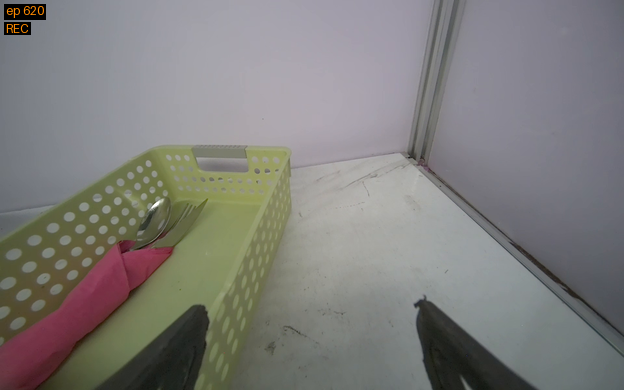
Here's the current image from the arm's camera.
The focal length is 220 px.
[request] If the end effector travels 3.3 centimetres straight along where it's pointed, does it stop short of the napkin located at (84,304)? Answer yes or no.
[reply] Yes.
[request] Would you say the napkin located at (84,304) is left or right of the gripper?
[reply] left
